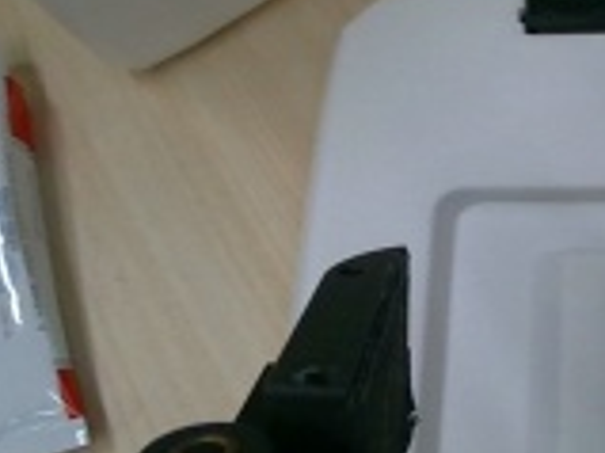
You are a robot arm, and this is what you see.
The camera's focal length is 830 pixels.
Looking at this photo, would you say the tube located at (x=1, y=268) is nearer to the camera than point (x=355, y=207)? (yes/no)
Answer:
no
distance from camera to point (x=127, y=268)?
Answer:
258 mm
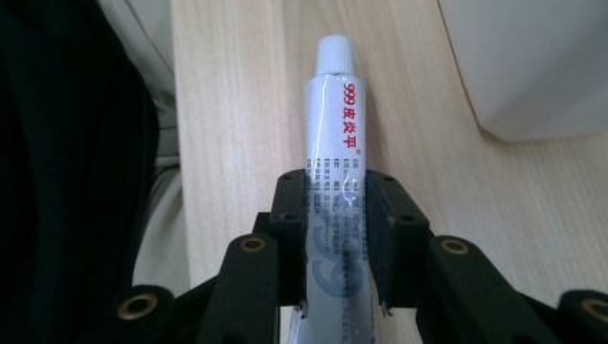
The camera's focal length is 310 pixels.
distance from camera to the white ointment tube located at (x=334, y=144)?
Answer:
86 mm
